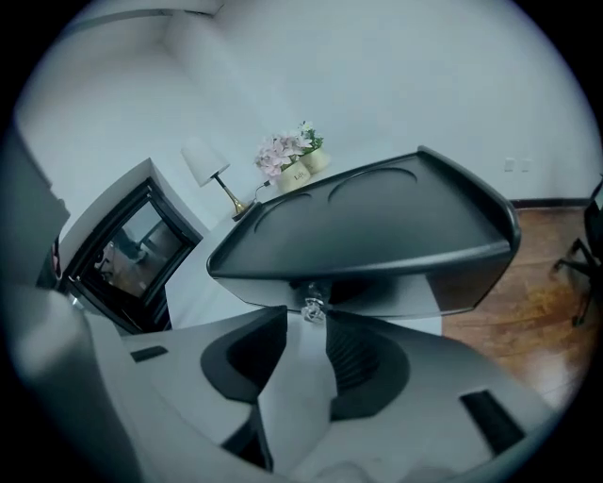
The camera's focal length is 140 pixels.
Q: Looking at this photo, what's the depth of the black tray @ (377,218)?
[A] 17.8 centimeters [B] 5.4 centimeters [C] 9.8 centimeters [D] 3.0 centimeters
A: C
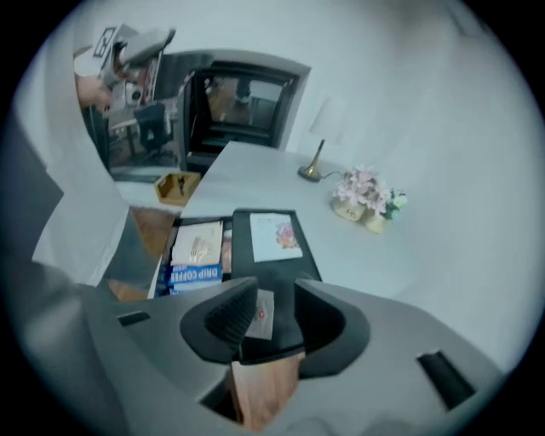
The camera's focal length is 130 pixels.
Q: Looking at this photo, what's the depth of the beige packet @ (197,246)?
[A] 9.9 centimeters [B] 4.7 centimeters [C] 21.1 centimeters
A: C
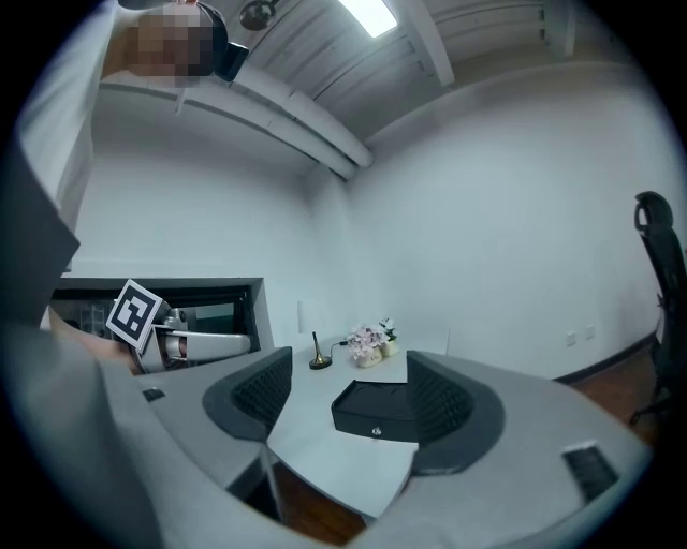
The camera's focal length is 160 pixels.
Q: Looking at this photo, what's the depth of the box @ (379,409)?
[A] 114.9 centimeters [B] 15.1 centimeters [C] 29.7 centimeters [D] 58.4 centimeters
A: C
